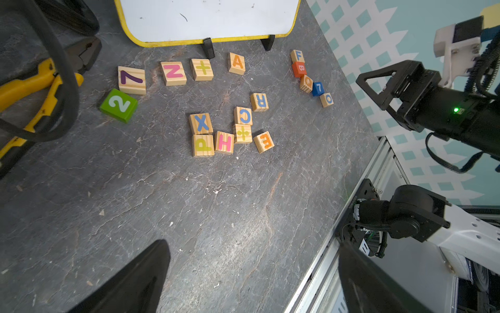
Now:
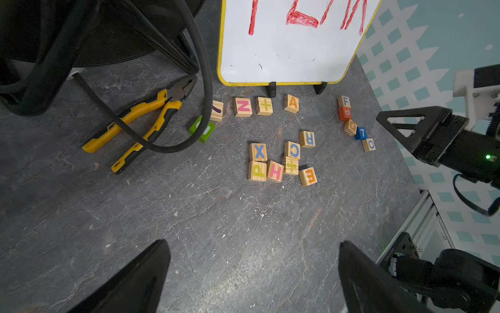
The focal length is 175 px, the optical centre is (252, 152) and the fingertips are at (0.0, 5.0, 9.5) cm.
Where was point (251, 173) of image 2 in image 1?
[194, 149]
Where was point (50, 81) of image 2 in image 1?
out of view
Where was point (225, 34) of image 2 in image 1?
out of view
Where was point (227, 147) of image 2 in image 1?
[160, 123]
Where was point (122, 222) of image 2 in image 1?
[21, 238]
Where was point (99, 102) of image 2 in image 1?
out of view
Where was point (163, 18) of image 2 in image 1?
out of view
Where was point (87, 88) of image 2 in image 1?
out of view
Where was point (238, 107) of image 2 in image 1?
[166, 73]
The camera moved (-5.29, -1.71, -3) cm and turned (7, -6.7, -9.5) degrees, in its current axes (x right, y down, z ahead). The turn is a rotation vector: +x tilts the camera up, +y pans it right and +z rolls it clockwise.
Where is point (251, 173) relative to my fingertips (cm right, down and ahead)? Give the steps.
Same point in image 1: (194, 149)
Lens distortion: small
Without the rotation = (194, 149) rotated by (-7, 6.7, 9.5) degrees = (215, 163)
Shift in x = 215 − 251 = -36 px
Pixels from centre = 215 − 252 = -37 px
Depth = (focal length × move right − pixels from centre × move ahead) / shift = (175 × (-5.29) − (-37) × (-3)) / (-36) = (-925.75 − 111) / (-36) = -1036.75 / (-36) = 28.8 cm
Right of the camera ≈ -0.2 cm
Down from the camera ≈ 3.3 cm
From the fingertips = (right, down, depth) − fingertips = (-0.2, 3.3, 28.8) − (0.0, 5.0, 9.5) = (-0.2, -1.7, 19.3) cm
Is that point where the fingertips would close? no
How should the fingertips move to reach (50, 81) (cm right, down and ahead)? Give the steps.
Same point in image 1: out of view, so can't triangulate
Depth ≈ 15.3 cm
Right of the camera ≈ -17.8 cm
Down from the camera ≈ -5.8 cm
From the fingertips = (right, down, depth) − fingertips = (-17.8, -5.8, 15.3) − (0.0, 5.0, 9.5) = (-17.8, -10.8, 5.8) cm
Is that point where the fingertips would close? no
